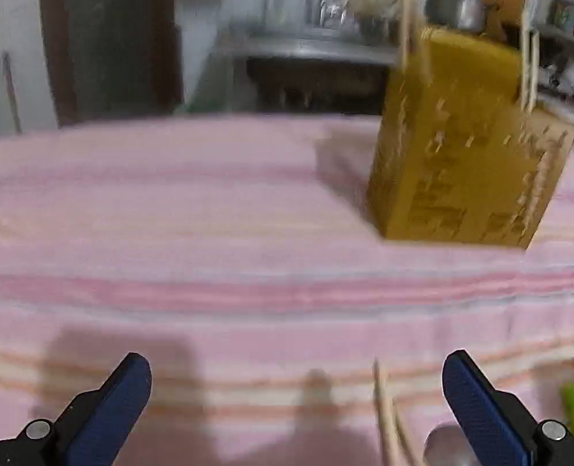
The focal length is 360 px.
Which has the larger distance to the camera, the striped cloth @ (190, 259) or the spoon @ (453, 451)? Tell me briefly.
=> The striped cloth, by depth.
Give the depth of the point at (89, 106) relative to the camera. Use inches. Tell me briefly.
=> The camera is 56.3 inches from the point at (89, 106).
What's the depth of the point at (227, 16) in this frame in inches? Tell me briefly.
=> Maybe 49.6 inches.
what depth is the point at (496, 277) at
Use inches. Tell me briefly.
=> Depth: 9.7 inches.
